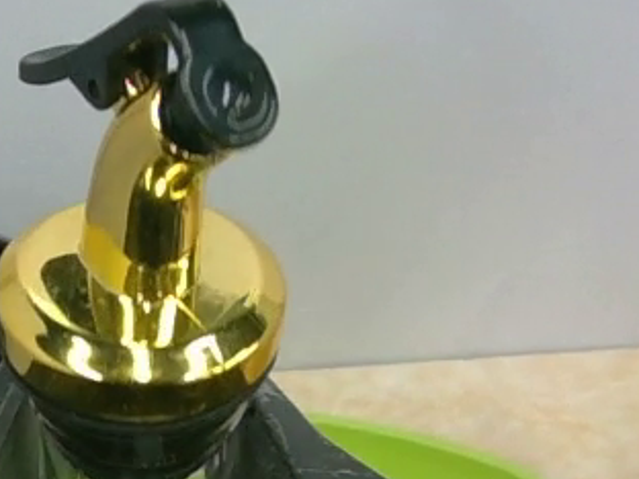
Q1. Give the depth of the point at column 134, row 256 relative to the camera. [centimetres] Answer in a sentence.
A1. The point at column 134, row 256 is at a depth of 9.5 cm.

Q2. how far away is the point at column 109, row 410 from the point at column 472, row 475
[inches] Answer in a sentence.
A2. The Euclidean distance from the point at column 472, row 475 to the point at column 109, row 410 measures 23.9 in.

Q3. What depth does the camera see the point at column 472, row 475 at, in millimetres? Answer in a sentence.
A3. The range from the camera to the point at column 472, row 475 is 671 mm.

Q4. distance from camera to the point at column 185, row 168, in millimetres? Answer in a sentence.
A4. Looking through the camera, the point at column 185, row 168 is about 88 mm away.

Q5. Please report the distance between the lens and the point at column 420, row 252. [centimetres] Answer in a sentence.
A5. The range from the camera to the point at column 420, row 252 is 74.8 cm.

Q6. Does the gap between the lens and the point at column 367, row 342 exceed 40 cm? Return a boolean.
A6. True

